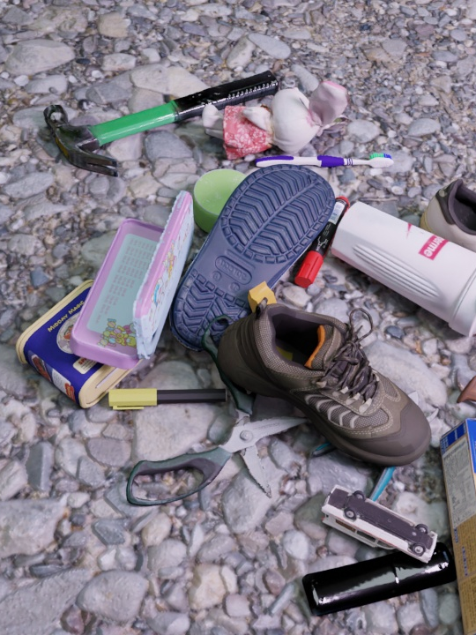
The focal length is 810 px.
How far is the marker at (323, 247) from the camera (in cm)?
99.7
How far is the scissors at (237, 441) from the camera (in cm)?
83.3
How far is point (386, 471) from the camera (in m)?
0.840
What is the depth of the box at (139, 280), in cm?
84.8
